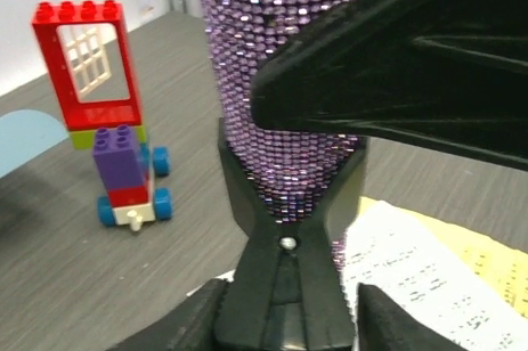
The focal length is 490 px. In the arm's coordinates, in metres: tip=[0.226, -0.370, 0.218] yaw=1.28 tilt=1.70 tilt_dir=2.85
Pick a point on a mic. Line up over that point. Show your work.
Mic: pixel (289, 163)
Going straight down, the gripper lands at: (292, 293)
Offset right in the image ≈ -0.002 m
Offset up in the image ≈ 0.012 m
Image right, in the arm's axes = (cos(yaw), sin(yaw)) = (cos(1.28), sin(1.28)) = (0.287, 0.958)
Image up, in the arm's axes = (-sin(yaw), cos(yaw)) = (-0.958, 0.287)
Move = offset right × image right + offset up × image up = -0.002 × (0.287, 0.958) + 0.012 × (-0.958, 0.287) = (-0.012, 0.002) m
Goal = tip + move = (0.226, -0.370) + (-0.012, 0.002) = (0.214, -0.368) m
Length of the move = √((-0.012)² + 0.002²) = 0.012 m
Lined up to begin with (within 0.02 m)? 0.012 < 0.02, so yes
